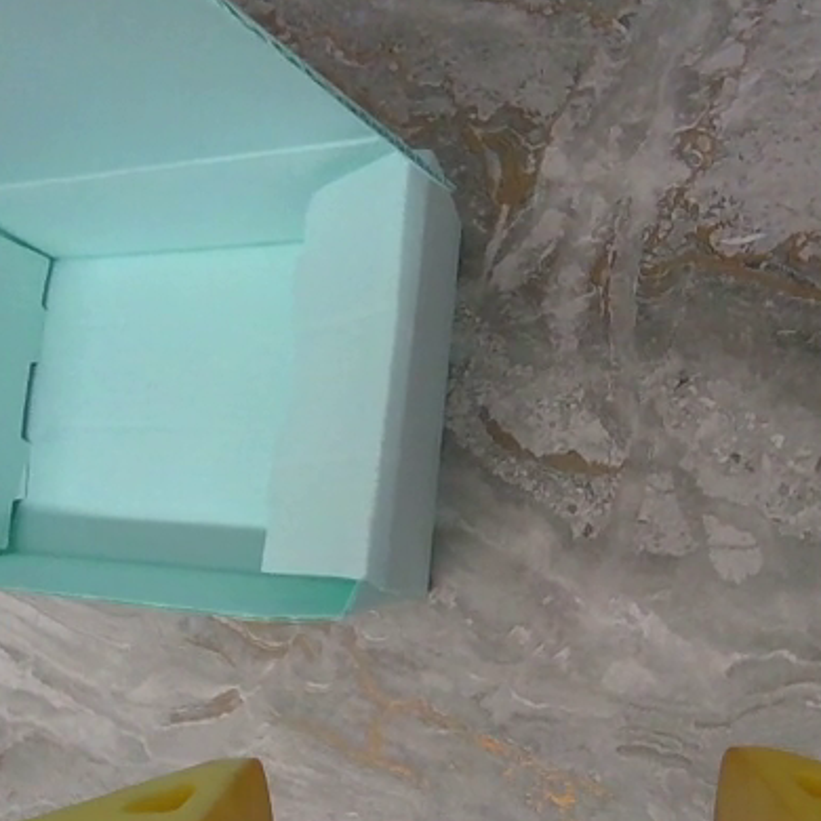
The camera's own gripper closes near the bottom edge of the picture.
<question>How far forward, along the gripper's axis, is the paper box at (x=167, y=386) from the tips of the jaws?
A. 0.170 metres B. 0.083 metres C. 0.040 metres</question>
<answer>A</answer>
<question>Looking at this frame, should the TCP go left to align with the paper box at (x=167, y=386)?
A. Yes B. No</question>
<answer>A</answer>
